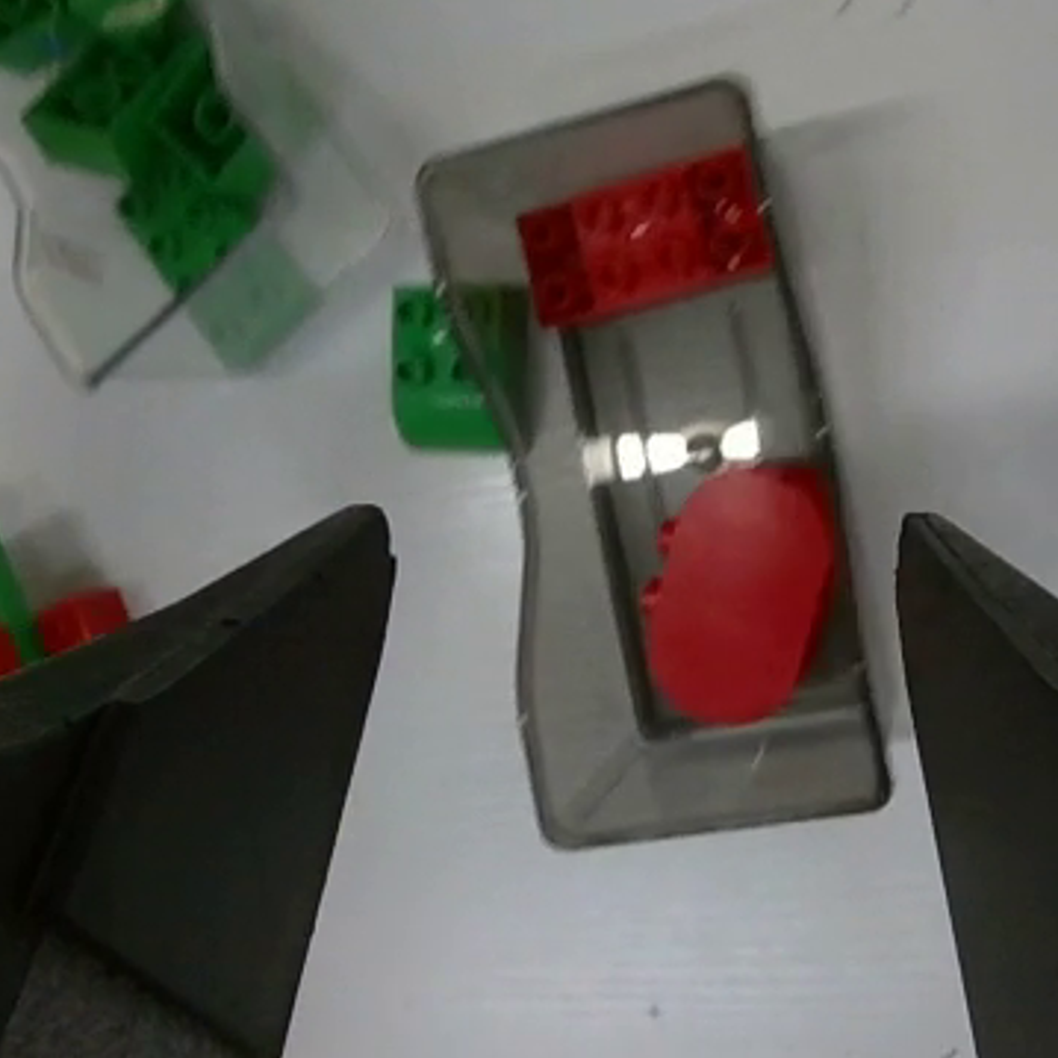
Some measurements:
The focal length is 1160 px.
**Question:** need width of the red lego at pixel column 673, row 234
**Answer:** The span of the red lego at pixel column 673, row 234 from edge to edge is 0.032 metres.

**Question:** Okay, and how long is the red lego at pixel column 673, row 234?
**Answer:** The estimate for the length of the red lego at pixel column 673, row 234 is 0.063 metres.

**Question:** Estimate the camera's range to the green lego at pixel column 437, row 390.
**Answer:** The green lego at pixel column 437, row 390 sits 0.315 metres from the camera.

